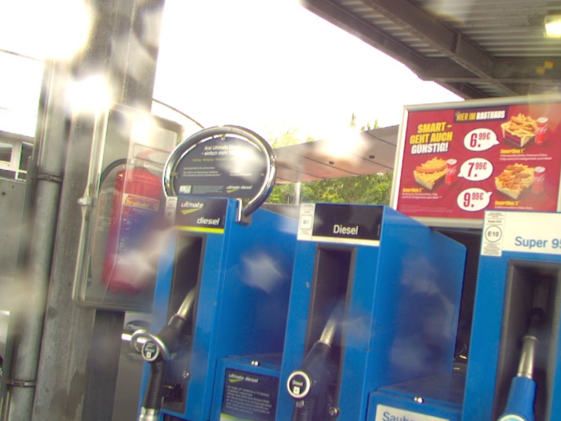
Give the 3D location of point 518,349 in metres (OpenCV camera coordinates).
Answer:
(0.92, 0.52, 2.13)

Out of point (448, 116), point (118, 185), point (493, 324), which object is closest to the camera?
point (448, 116)

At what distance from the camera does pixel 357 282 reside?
4.15ft

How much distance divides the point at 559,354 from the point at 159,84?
5.78 feet

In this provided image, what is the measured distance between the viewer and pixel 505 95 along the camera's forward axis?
1387mm

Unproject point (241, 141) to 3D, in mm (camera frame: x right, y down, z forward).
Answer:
(-94, -157, 1397)

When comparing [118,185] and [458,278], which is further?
[118,185]

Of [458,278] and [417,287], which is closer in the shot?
[417,287]

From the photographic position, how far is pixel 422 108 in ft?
4.40

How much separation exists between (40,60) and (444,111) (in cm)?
163

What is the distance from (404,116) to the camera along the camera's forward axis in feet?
4.30

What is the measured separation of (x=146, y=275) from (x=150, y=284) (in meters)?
0.03

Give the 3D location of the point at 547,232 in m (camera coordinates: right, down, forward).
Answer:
(0.59, 0.05, 1.23)

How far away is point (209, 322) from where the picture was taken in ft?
9.62

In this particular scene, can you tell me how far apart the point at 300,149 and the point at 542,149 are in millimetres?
12915

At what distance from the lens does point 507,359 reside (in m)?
2.21

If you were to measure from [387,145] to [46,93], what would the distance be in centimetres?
150

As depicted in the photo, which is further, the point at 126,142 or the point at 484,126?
the point at 126,142

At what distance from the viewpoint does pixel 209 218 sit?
1.38 m

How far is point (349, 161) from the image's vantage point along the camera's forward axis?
14.4 metres

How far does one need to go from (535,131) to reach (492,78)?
0.16 m

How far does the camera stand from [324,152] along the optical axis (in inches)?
550

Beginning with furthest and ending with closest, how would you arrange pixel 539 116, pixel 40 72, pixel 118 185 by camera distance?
pixel 40 72 → pixel 118 185 → pixel 539 116
